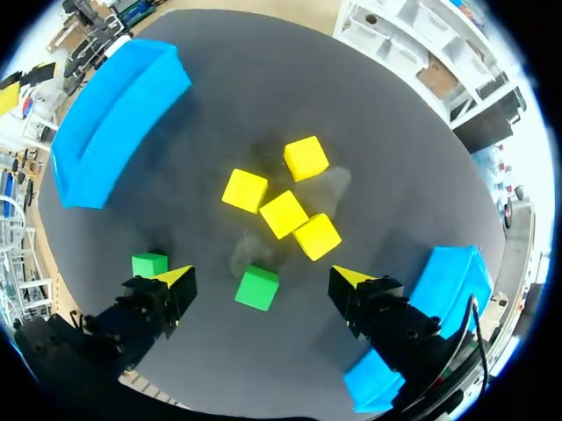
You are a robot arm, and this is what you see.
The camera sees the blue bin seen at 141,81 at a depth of 126 millimeters.
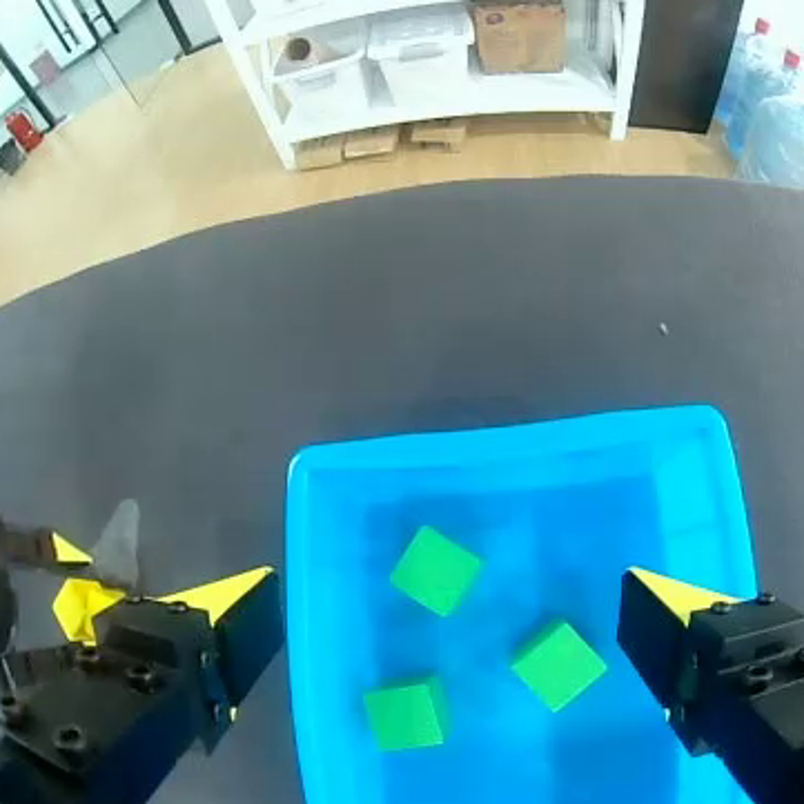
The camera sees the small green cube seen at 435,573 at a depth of 197 millimeters.
